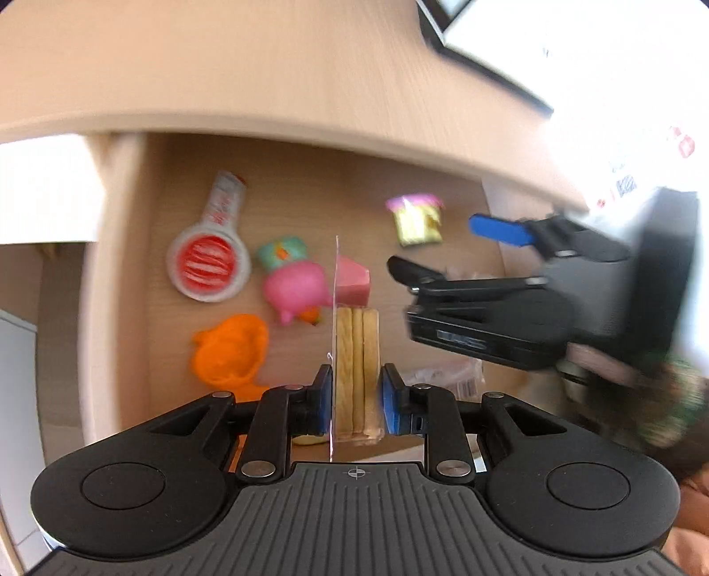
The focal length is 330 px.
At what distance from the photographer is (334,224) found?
30.1 centimetres

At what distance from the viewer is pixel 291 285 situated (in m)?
0.244

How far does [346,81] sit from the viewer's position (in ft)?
0.631

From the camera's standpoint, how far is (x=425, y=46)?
261 millimetres

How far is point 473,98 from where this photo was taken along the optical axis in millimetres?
264

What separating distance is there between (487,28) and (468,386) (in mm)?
351

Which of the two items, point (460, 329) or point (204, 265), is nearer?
point (460, 329)

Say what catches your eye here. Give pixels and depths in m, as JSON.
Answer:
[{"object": "drawer", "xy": [310, 185], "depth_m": 0.304}, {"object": "teal toy", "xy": [283, 250], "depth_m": 0.254}]

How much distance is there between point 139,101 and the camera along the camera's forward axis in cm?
12.7

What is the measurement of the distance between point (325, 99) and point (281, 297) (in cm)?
14.6

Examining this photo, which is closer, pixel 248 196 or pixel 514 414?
pixel 514 414

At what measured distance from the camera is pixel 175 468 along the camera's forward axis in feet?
0.175

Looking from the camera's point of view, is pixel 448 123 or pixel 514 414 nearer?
pixel 514 414

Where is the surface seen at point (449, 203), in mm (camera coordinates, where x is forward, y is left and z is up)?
(375, -113, 108)

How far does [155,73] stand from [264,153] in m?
0.161

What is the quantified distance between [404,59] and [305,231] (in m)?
0.185

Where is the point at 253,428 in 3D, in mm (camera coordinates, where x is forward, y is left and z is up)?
(73, 25, -34)

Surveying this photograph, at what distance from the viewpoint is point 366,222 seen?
0.317m
